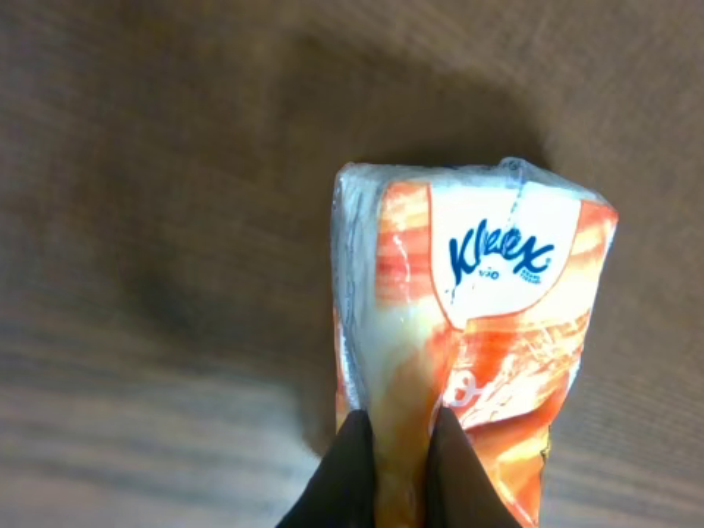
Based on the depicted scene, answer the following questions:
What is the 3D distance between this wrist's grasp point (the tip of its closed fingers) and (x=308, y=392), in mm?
20

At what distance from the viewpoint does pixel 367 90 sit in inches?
3.35

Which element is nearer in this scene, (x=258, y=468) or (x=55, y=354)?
(x=55, y=354)

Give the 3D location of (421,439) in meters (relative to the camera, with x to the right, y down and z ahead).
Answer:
(0.011, 0.027, 0.073)

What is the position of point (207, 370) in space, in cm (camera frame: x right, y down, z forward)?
(-2.7, 2.0, 9.4)

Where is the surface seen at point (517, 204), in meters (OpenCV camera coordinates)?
(0.026, -0.009, 0.074)

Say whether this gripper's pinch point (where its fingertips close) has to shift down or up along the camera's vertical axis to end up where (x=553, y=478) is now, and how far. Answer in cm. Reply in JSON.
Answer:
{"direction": "down", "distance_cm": 3.1}

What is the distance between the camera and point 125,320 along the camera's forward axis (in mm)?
86

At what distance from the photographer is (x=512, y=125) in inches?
3.78

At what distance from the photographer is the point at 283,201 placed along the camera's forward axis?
0.087 metres

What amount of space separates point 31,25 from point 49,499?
8.1 centimetres

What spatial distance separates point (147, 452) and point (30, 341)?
30 mm

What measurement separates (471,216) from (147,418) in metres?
0.071

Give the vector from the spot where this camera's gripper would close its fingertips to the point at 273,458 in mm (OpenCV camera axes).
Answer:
(-25, 8, 11)

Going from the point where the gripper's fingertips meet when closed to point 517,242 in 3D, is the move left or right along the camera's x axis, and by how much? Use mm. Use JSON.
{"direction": "right", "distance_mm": 19}

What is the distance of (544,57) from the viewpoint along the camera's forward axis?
9.3cm

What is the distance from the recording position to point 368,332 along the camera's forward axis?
0.076 m

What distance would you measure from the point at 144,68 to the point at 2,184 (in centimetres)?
2.7

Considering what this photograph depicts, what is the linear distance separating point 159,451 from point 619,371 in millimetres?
122

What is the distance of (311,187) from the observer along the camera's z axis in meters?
0.088

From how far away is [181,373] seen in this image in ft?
0.303

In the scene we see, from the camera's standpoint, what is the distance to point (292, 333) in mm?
97

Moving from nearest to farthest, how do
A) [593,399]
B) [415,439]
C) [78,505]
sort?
[415,439] < [78,505] < [593,399]

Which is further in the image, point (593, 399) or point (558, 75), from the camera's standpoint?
point (593, 399)

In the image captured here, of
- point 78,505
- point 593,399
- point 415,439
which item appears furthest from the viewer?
point 593,399

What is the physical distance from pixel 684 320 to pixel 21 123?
0.165m

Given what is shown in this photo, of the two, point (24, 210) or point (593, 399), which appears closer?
point (24, 210)
